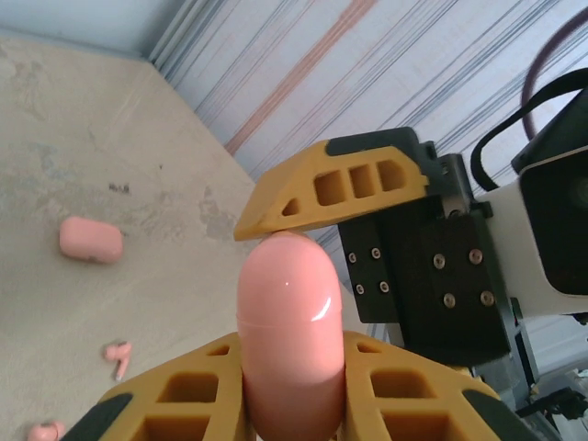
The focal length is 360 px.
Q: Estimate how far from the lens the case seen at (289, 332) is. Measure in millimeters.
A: 63mm or so.
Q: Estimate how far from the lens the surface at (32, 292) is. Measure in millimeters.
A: 306mm or so.
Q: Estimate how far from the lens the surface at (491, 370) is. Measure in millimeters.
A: 128mm or so.
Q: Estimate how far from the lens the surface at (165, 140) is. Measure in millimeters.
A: 607mm or so.
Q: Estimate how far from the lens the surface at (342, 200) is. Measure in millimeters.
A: 115mm or so.
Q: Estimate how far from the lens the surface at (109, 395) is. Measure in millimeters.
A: 62mm or so.
